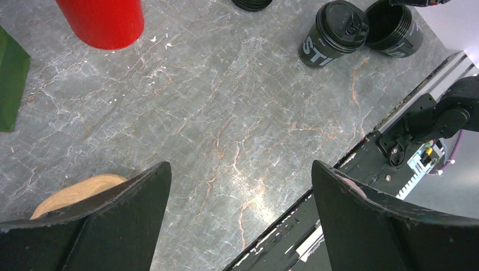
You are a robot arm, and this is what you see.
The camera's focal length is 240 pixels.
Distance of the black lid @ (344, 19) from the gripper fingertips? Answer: About 13.7 in.
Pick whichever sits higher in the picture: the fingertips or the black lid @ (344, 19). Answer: The black lid @ (344, 19).
